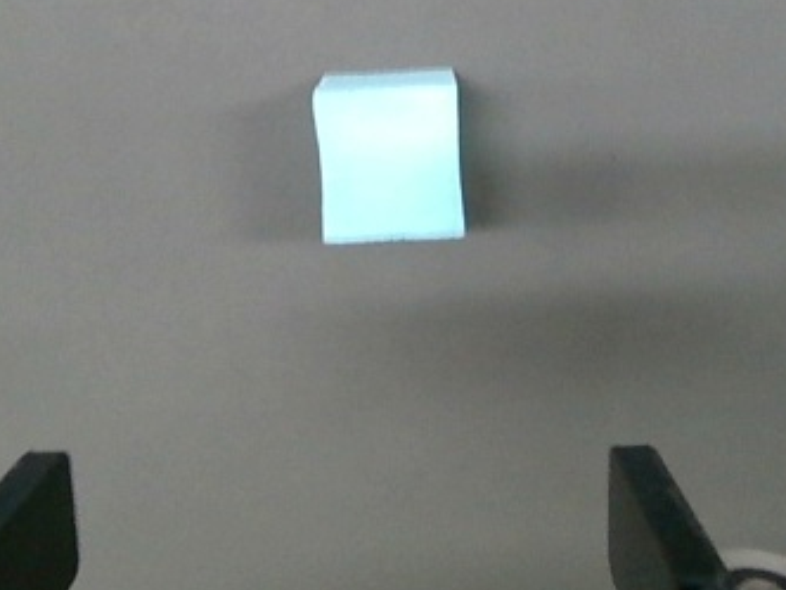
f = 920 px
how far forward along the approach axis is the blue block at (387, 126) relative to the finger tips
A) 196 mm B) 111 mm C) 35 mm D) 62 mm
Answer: A
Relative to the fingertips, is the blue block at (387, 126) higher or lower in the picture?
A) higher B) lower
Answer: A
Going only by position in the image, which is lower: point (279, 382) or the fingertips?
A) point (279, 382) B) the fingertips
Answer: B
